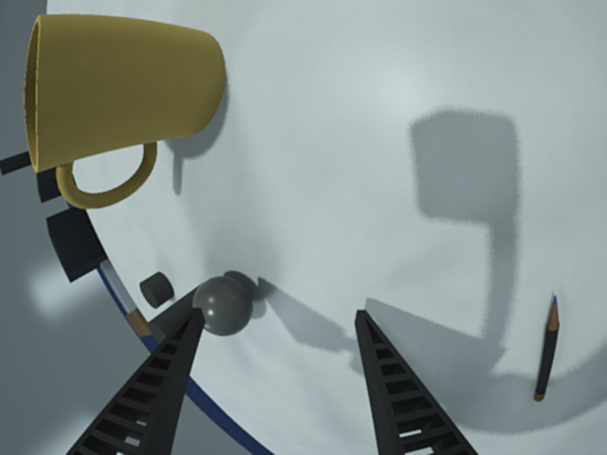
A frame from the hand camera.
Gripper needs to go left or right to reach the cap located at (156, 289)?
left

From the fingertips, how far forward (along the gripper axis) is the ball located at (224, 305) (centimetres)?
2.1

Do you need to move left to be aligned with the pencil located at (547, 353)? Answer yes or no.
No.

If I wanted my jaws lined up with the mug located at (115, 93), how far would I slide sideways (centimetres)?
left: 6.3

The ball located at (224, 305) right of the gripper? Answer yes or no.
No.

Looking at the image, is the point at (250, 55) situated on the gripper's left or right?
left

